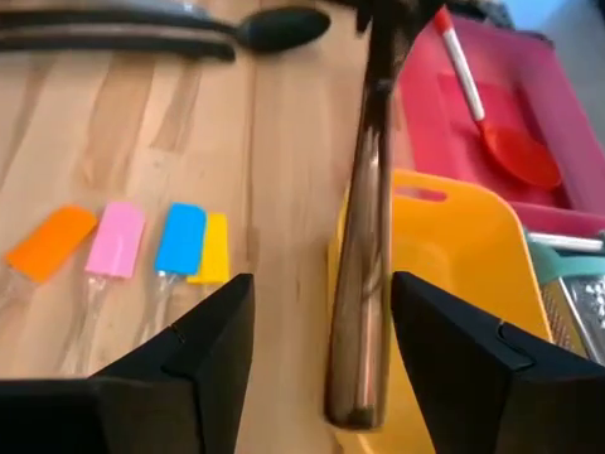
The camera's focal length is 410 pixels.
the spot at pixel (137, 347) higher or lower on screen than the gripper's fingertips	lower
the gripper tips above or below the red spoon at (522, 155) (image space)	below
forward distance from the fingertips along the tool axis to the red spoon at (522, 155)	14 inches
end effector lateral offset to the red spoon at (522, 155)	right 10 inches
